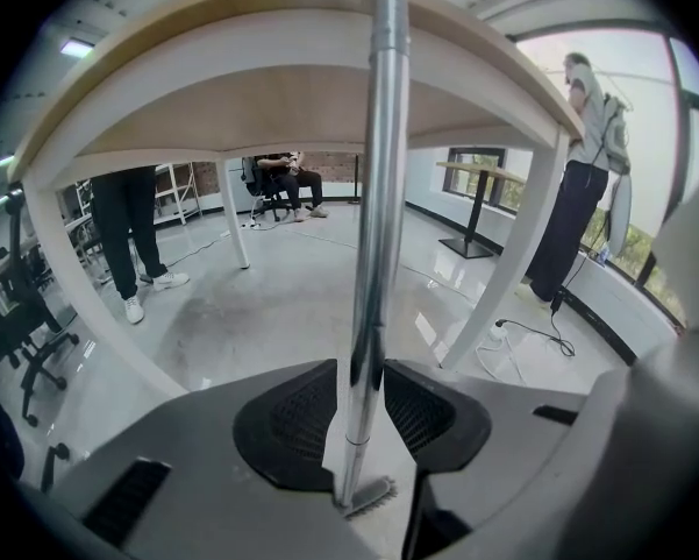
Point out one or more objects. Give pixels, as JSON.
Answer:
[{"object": "broom", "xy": [376, 214]}]

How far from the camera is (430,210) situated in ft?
8.292

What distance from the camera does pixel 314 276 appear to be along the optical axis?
103.1cm

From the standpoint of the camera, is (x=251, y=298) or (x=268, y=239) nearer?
(x=251, y=298)

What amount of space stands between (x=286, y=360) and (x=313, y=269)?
0.626 meters

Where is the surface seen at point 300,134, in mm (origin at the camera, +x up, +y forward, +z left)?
(638, 630, 220)

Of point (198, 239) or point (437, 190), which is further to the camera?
point (437, 190)

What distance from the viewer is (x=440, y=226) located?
84.34 inches

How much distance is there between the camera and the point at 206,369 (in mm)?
511

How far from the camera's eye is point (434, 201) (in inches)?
95.70

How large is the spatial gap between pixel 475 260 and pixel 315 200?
1841 mm

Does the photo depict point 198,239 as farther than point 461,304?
Yes

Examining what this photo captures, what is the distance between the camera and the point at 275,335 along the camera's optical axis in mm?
669

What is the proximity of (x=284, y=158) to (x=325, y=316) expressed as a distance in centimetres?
179.2

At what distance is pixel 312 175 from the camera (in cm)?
186.9

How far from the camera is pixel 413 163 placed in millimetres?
2662

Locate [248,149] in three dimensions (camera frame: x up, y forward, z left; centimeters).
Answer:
(69.4, 74.3, 54.7)

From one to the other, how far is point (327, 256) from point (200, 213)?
305.1cm
